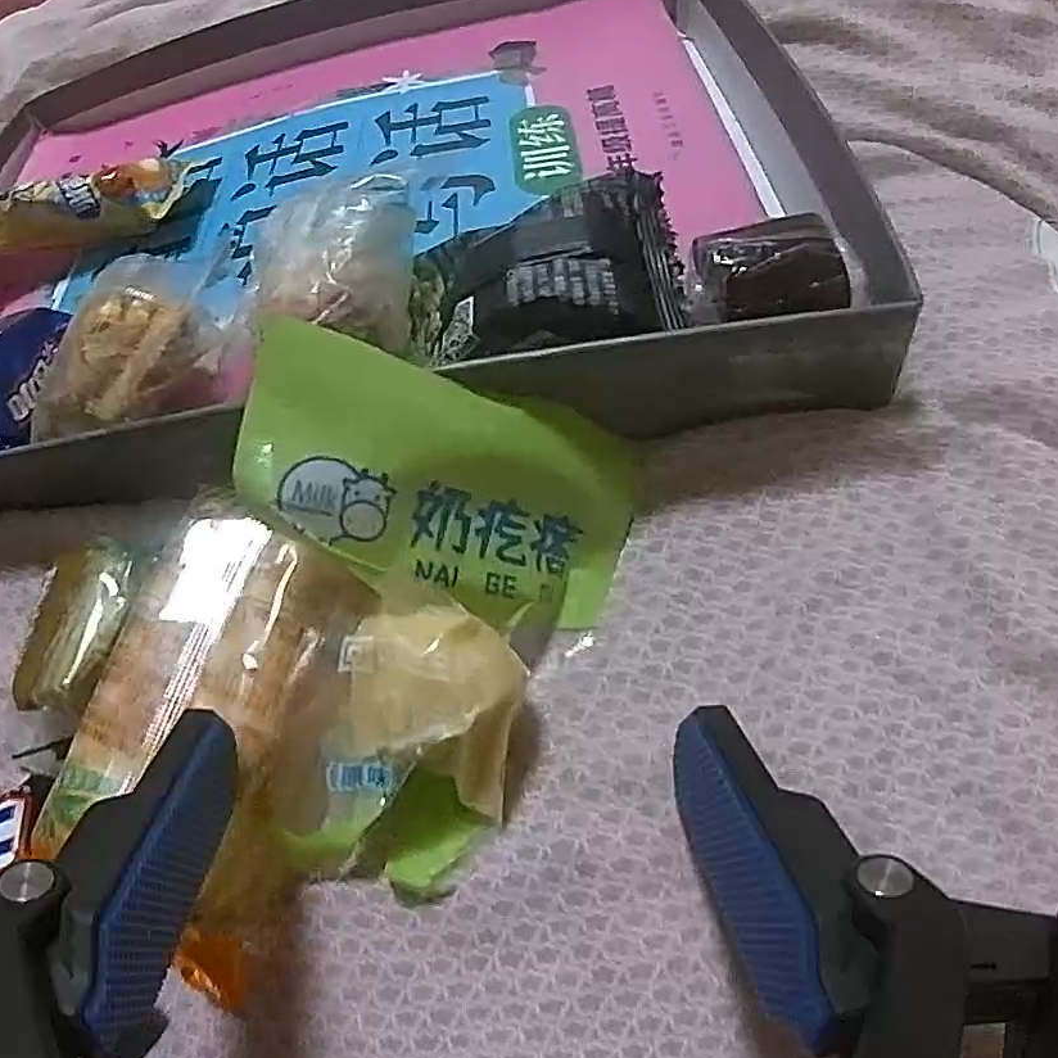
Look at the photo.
The dark packet at (587, 267) is how far from the camera? Reply in plain English.
The dark packet at (587, 267) has a depth from the camera of 14.5cm.
How wide is the green packet at (509, 505) where the fingers would close on it? Reply in plain English.
The width across the green packet at (509, 505) works out to 3.3cm.
What would the dark packet at (587, 267) measure tip to tip? Reply in plain English.
The object referred to as the dark packet at (587, 267) is roughly 5.6cm long.
What's the distance to the green packet at (509, 505) from the camera position? Reply in plain English.
The green packet at (509, 505) sits 14.1cm from the camera.
